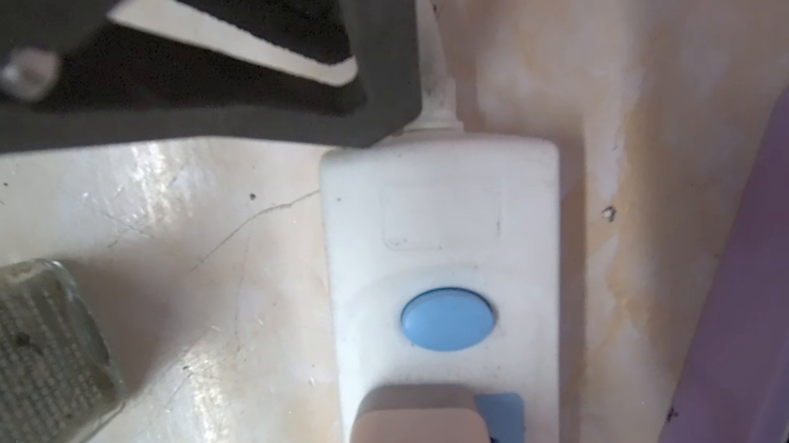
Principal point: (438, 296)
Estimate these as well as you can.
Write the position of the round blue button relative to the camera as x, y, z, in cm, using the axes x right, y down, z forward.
(0.5, 0.7, 11.0)
